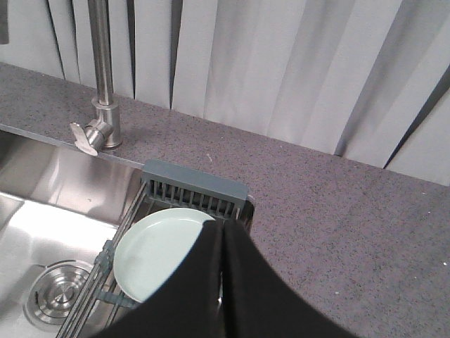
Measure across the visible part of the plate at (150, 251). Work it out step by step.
Physical size ~ 16.5 cm
Opposite edges: (121, 288), (185, 208)
Size in pixels = sqrt((185 - 121)**2 + (288 - 208)**2) = 102 px
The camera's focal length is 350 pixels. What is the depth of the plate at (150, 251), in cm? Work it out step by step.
Distance from the camera = focal length * physical size / size in pixels = 350 * 16.5 / 102 = 56.6 cm
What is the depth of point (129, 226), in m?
0.600
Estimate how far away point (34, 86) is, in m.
0.722
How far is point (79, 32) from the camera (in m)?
0.667
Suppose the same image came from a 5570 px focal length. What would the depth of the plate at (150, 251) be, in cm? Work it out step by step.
Distance from the camera = focal length * physical size / size in pixels = 5570 * 16.5 / 102 = 901.0 cm
